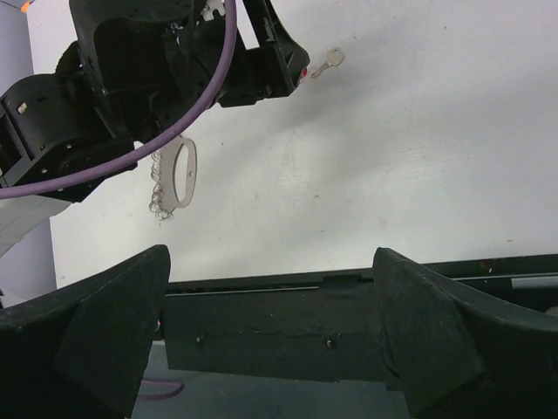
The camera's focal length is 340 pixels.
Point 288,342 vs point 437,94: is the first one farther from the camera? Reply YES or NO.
YES
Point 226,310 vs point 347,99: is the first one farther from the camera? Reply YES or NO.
YES
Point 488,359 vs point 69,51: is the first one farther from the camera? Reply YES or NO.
NO
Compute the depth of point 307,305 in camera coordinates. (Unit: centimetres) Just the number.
50.5
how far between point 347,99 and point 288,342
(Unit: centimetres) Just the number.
36.6
